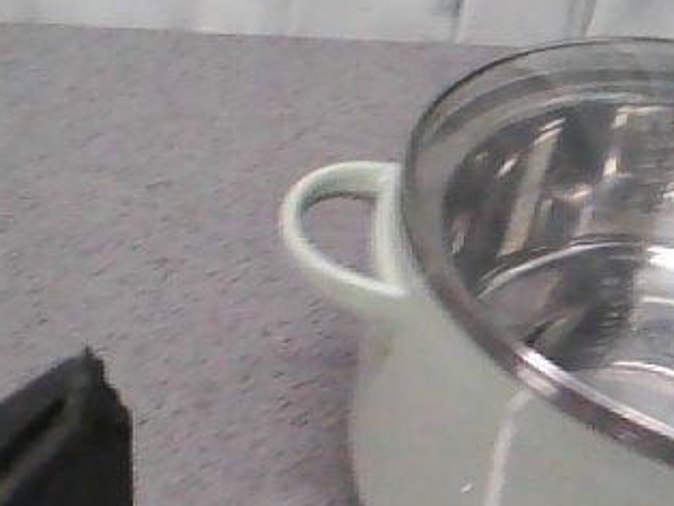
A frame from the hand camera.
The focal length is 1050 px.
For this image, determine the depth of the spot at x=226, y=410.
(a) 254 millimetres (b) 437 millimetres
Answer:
(b)
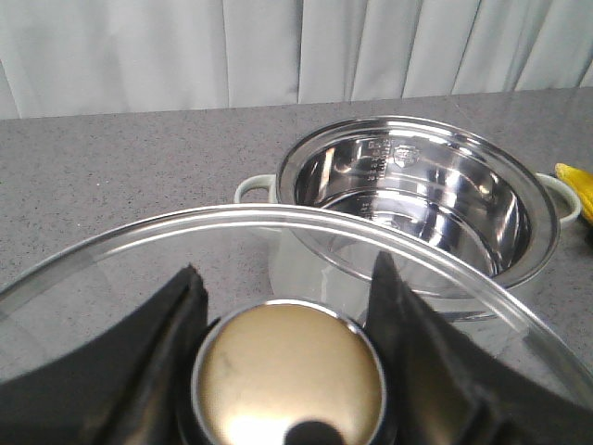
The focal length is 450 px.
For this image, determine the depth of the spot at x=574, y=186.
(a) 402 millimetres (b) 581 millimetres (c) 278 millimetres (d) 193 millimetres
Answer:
(b)
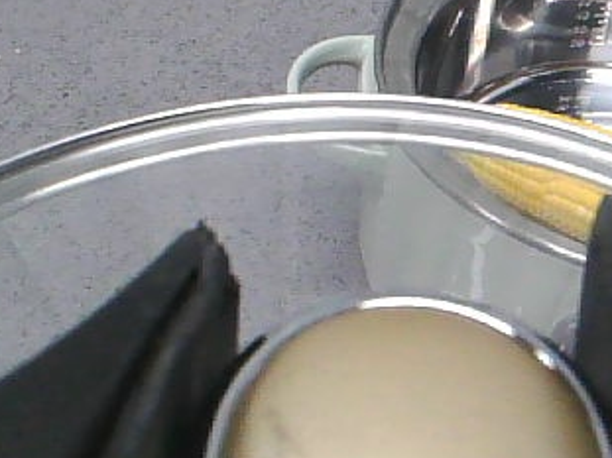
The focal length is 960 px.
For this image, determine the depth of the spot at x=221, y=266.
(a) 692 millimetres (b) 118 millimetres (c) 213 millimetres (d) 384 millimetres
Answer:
(b)
